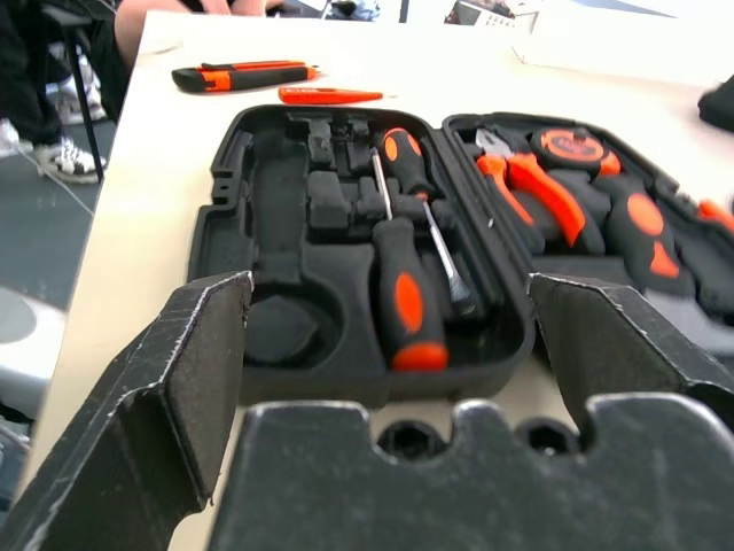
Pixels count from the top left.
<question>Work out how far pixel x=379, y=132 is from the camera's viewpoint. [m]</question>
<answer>Close to 0.342m.</answer>
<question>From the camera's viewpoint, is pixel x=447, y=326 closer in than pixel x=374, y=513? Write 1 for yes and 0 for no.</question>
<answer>0</answer>
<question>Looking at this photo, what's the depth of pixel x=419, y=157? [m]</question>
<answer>About 0.297m from the camera.</answer>
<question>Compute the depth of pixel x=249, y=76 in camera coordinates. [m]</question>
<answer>0.428m.</answer>
